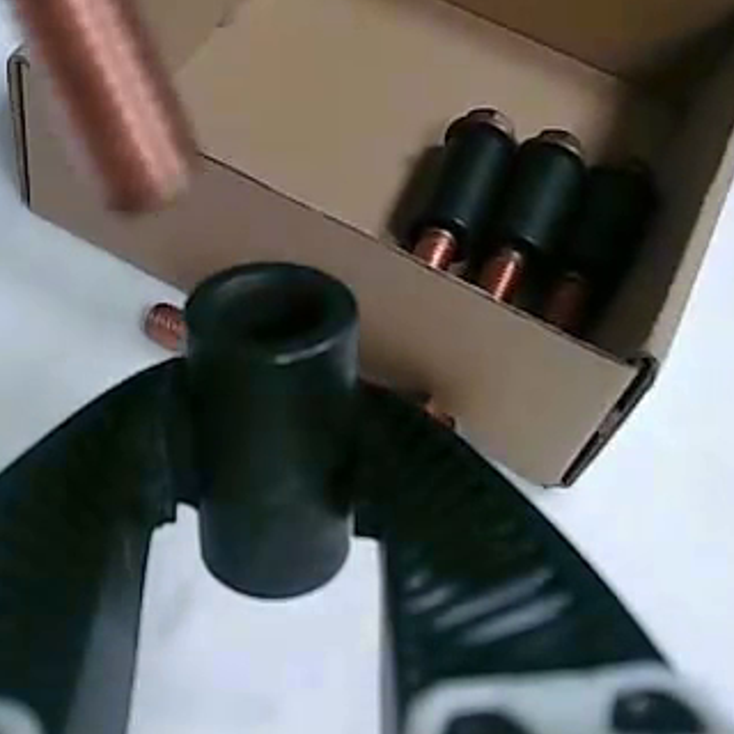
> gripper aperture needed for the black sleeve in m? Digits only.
0.019
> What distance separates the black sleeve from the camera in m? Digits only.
0.115
